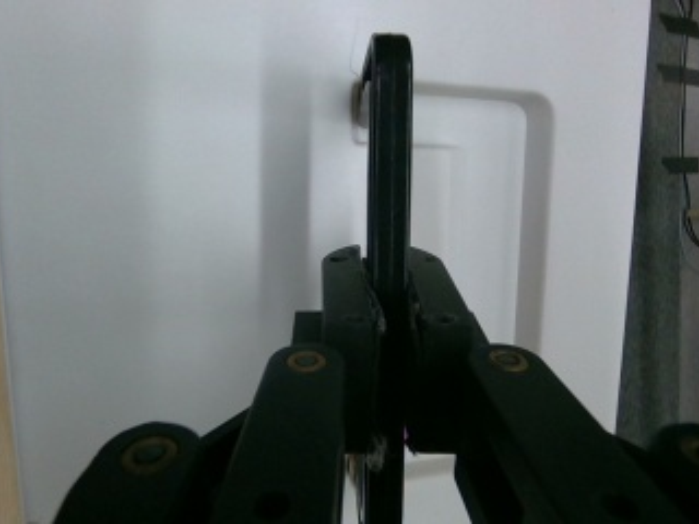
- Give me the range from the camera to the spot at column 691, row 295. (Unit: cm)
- roughly 132 centimeters
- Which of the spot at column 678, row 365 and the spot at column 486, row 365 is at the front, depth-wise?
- the spot at column 486, row 365
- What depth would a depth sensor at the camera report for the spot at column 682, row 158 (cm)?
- roughly 130 centimeters
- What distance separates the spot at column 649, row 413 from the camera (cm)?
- roughly 129 centimeters
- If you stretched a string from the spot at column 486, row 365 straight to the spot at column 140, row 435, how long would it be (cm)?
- roughly 5 centimeters
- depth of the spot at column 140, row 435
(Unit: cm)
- roughly 6 centimeters
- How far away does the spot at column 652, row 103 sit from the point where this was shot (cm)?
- roughly 126 centimeters
